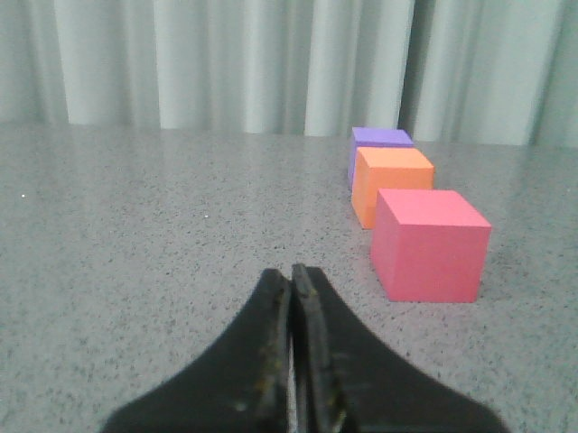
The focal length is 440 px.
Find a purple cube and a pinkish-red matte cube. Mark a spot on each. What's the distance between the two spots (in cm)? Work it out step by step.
Purple cube: at (364, 137), depth ≈ 48.0 cm
Pinkish-red matte cube: at (430, 239), depth ≈ 28.7 cm
Offset in the image plane ≈ 9.2 cm
Depth offset = 48.0 − 28.7 = 19.3 cm
Distance = √(offset in the image plane² + depth offset²) = √(9.2² + 19.3²) = 21.4 cm
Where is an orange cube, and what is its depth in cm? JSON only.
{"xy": [382, 167], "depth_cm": 38.3}
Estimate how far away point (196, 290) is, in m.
0.307
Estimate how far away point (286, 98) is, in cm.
72.4
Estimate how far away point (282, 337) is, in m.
0.088
